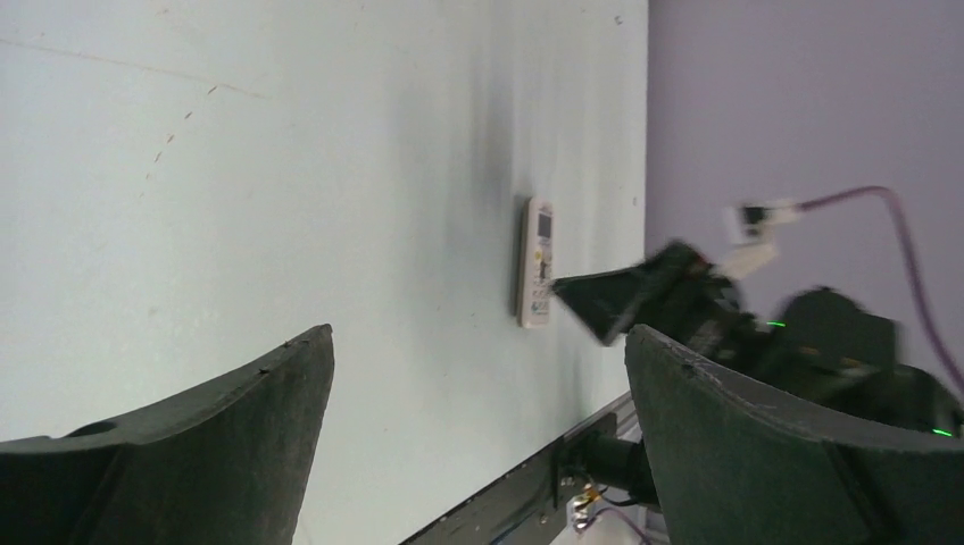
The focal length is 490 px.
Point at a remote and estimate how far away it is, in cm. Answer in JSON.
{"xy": [537, 265], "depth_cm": 50.0}
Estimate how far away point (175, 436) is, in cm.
7.2
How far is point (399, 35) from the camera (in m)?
0.357
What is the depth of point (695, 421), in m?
0.096
